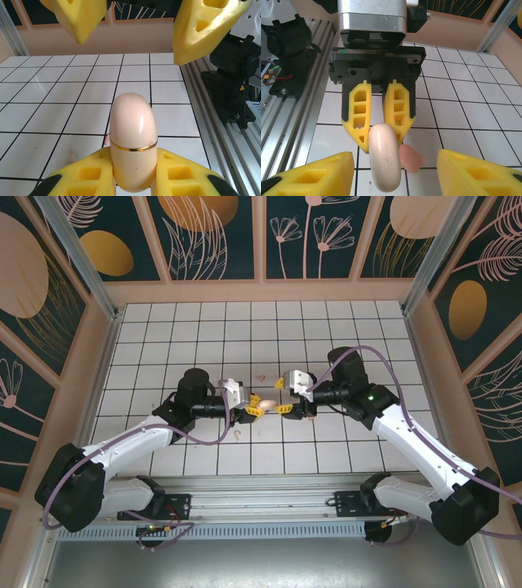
### How should the TCP move, along its own three axes, to reach the case located at (385, 163)? Measure in inches.
Left 0.2 inches, down 0.8 inches, forward 0.6 inches

